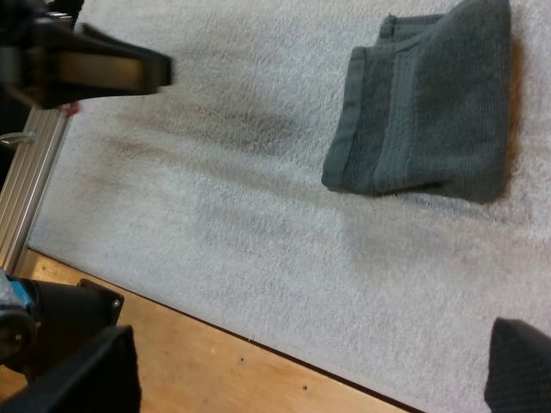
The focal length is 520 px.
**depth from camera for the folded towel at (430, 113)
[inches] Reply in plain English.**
The distance from the camera to the folded towel at (430, 113) is 15.7 inches.

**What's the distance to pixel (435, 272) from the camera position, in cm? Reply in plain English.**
Pixel (435, 272) appears at a camera distance of 40.3 centimeters.

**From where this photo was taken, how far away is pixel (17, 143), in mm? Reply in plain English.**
The z-distance from the camera to pixel (17, 143) is 767 millimeters.

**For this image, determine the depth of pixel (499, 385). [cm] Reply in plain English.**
Looking through the camera, pixel (499, 385) is about 10.2 centimeters away.

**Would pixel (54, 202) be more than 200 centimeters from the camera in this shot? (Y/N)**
N.

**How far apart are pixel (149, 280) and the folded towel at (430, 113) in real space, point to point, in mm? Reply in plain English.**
The distance of pixel (149, 280) from the folded towel at (430, 113) is about 346 millimeters.

